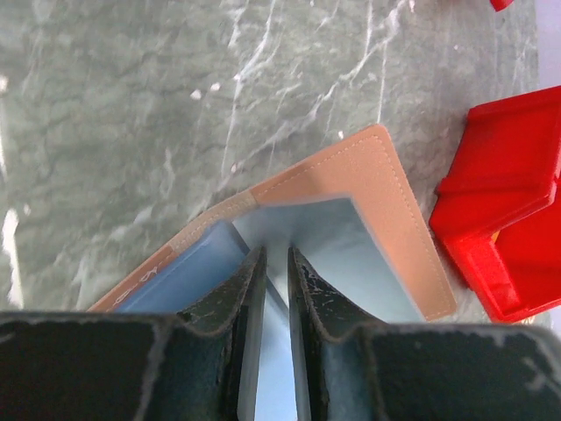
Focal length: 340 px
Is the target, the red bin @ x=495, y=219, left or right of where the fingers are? right
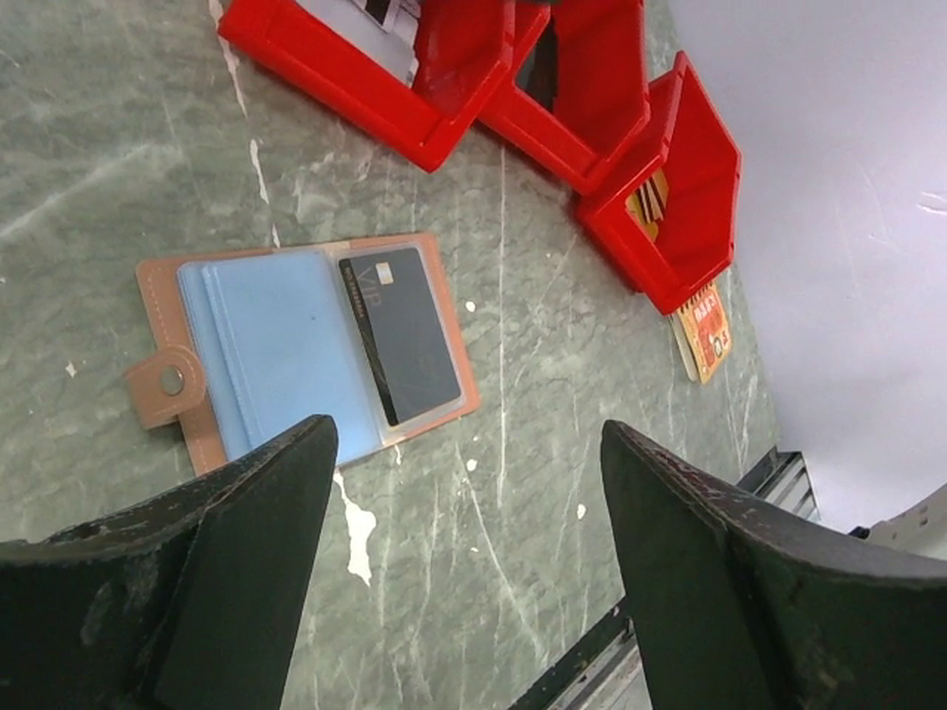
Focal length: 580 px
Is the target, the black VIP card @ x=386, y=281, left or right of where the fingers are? left
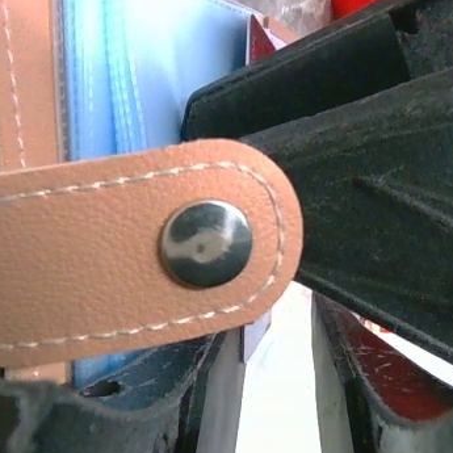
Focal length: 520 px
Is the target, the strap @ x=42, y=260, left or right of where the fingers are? left
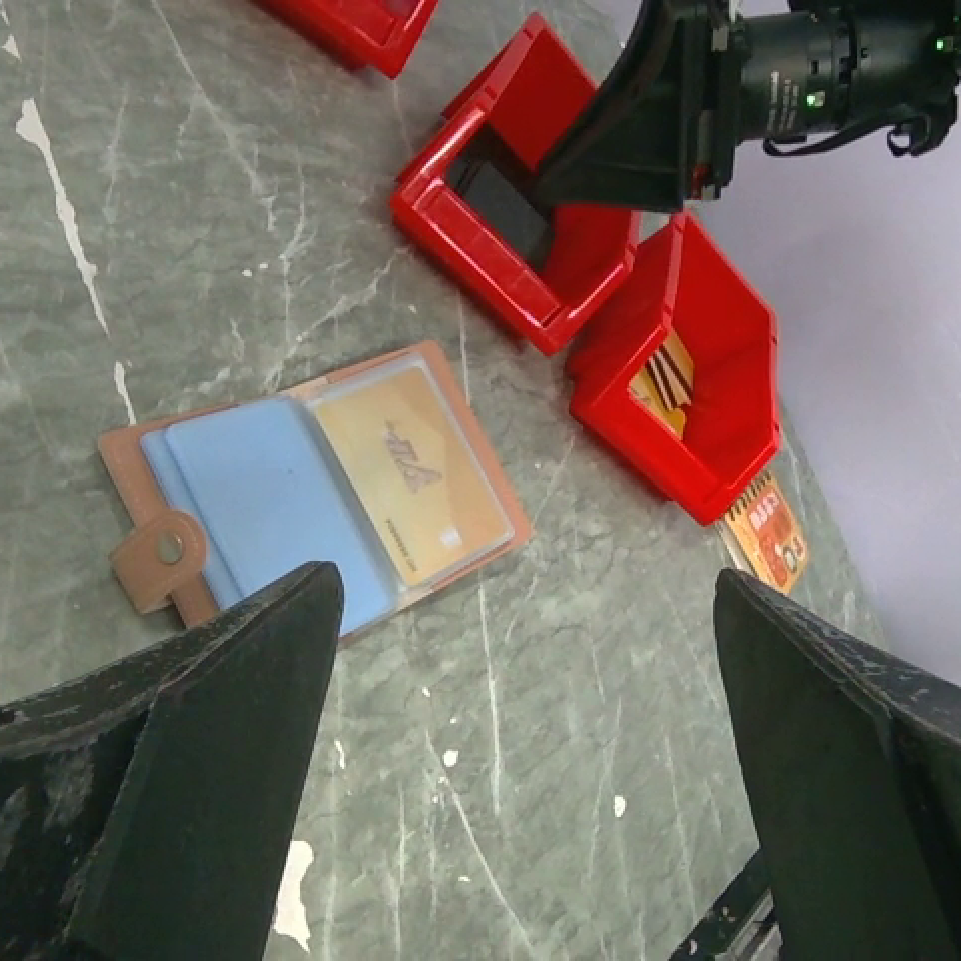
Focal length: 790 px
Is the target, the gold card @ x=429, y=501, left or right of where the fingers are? left
